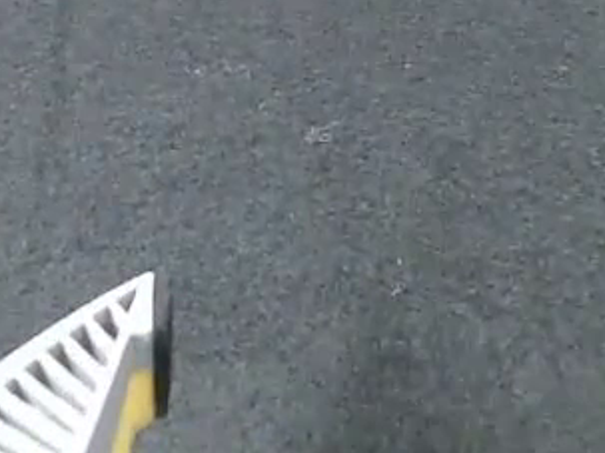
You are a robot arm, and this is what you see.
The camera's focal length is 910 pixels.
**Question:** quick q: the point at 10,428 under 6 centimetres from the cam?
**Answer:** No

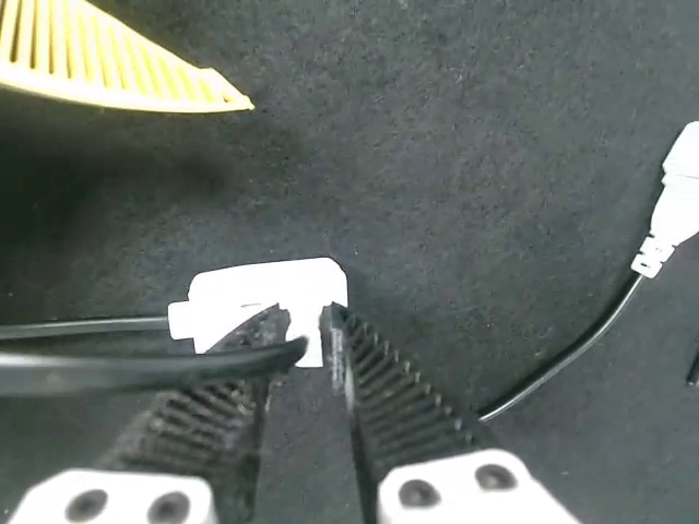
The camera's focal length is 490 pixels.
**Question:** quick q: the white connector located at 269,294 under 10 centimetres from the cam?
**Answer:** No

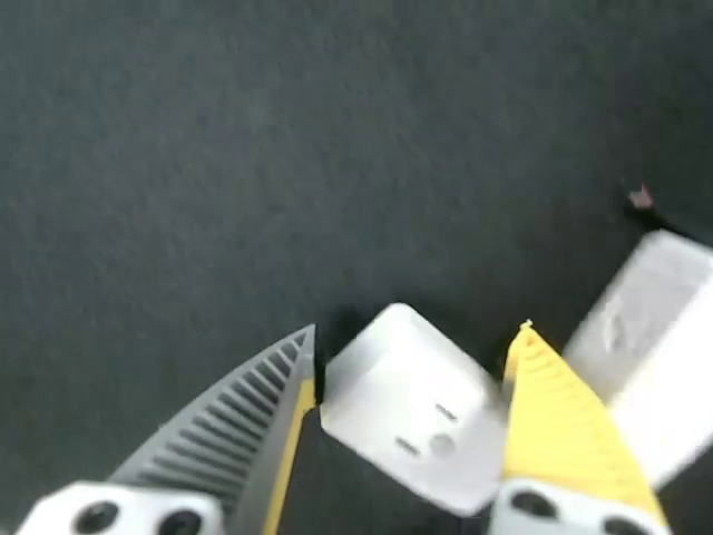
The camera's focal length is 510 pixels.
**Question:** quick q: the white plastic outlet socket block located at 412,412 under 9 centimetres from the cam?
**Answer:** No

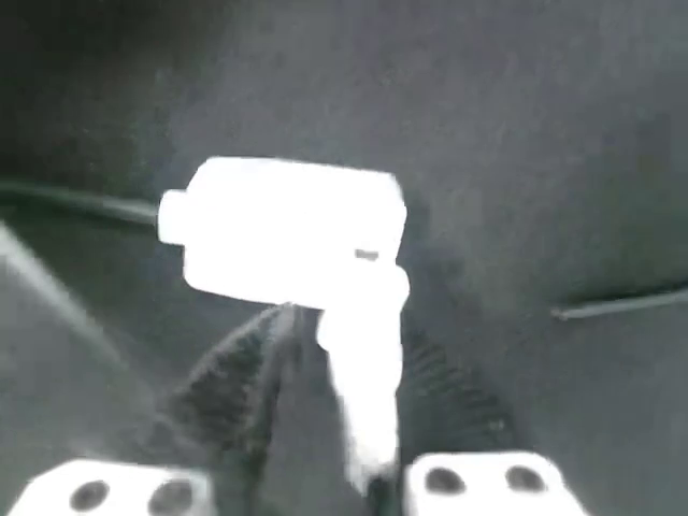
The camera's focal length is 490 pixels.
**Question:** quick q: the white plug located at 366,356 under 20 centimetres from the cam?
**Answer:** Yes

